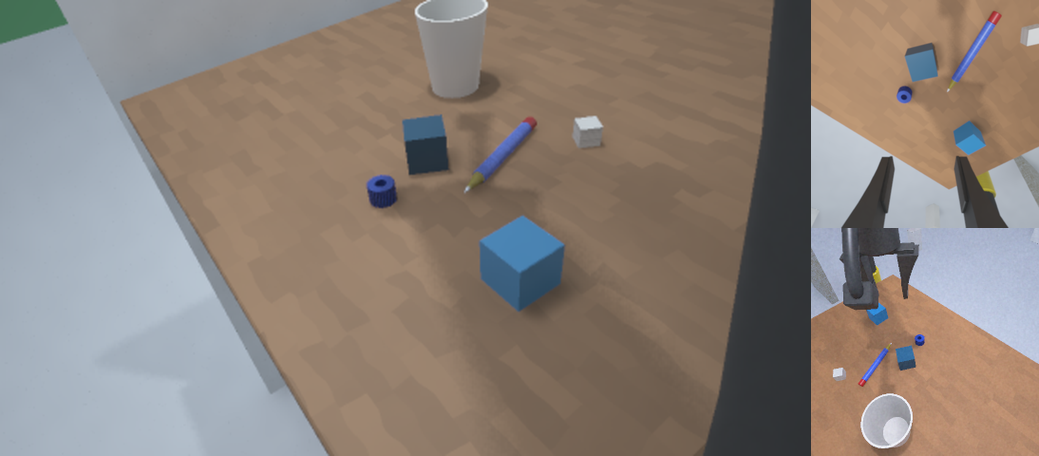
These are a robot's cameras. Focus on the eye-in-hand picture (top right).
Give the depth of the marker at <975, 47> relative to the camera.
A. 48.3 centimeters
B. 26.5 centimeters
B. 26.5 centimeters
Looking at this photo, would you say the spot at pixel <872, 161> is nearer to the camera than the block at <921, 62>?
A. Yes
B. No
B. No
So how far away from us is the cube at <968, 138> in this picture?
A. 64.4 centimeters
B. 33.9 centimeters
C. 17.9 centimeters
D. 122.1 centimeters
B. 33.9 centimeters
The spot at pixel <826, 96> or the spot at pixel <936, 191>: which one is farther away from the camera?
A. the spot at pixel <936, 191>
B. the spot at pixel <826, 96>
A. the spot at pixel <936, 191>
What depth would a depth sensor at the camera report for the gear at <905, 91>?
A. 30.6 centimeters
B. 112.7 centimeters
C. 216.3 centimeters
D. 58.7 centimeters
A. 30.6 centimeters
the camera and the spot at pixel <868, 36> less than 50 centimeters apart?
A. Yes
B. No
A. Yes
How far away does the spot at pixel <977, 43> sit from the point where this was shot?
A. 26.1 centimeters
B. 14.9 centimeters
A. 26.1 centimeters
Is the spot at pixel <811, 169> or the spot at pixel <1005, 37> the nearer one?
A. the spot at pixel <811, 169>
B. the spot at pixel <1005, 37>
B. the spot at pixel <1005, 37>
